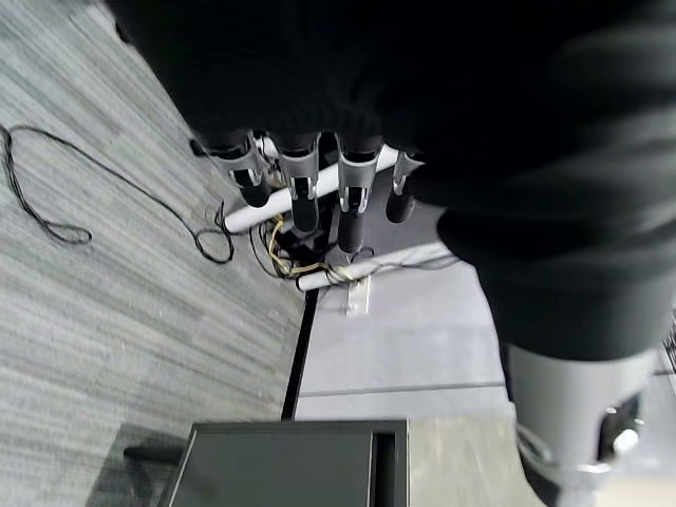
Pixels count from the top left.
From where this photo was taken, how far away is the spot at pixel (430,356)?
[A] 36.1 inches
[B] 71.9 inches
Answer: A
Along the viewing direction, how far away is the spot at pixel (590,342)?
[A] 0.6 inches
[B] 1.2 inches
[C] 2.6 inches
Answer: C
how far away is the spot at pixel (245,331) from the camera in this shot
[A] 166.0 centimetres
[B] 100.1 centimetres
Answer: B
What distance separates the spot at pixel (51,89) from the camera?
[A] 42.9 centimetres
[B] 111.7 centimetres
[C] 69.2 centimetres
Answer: C
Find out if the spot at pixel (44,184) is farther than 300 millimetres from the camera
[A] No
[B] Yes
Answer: B
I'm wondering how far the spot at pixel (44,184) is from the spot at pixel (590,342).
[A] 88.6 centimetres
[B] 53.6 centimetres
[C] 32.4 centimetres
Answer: A
